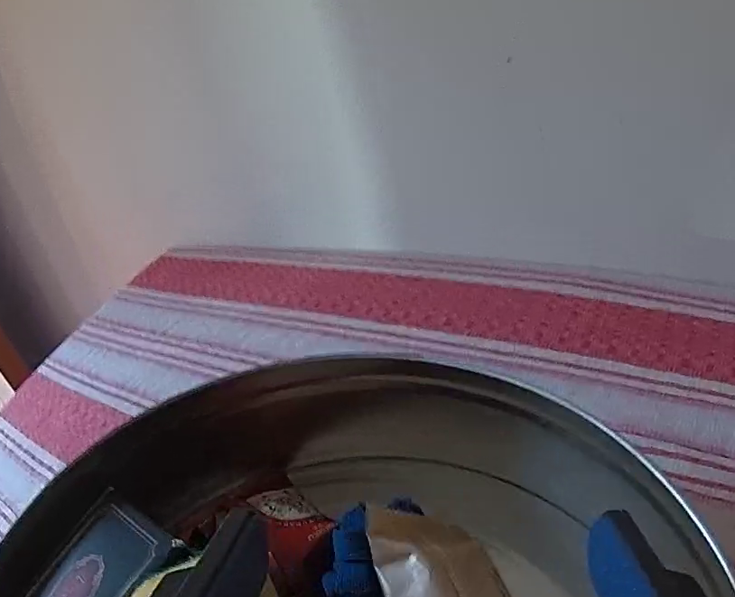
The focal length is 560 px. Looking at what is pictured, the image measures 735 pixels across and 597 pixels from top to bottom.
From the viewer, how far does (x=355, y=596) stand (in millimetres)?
162

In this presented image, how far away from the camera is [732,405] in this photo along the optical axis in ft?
0.719

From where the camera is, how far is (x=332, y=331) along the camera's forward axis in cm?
35.7

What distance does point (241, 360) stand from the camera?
0.358 meters

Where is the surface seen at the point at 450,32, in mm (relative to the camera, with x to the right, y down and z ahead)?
(46, -165, 311)

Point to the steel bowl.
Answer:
(637,464)

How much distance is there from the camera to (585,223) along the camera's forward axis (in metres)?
0.334

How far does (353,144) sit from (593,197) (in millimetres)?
165

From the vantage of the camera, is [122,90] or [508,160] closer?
[508,160]

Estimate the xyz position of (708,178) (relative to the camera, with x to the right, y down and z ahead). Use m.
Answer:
(0.197, -0.077, 0.278)

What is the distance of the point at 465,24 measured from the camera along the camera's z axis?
30.5cm

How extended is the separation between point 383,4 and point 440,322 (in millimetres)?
206

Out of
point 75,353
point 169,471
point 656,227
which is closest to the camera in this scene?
point 169,471

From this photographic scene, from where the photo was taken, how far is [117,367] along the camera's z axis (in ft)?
1.301

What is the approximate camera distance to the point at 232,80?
40.1 centimetres

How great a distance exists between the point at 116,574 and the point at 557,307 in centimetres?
26.8

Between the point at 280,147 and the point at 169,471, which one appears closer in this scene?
the point at 169,471

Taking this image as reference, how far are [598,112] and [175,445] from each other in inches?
11.19
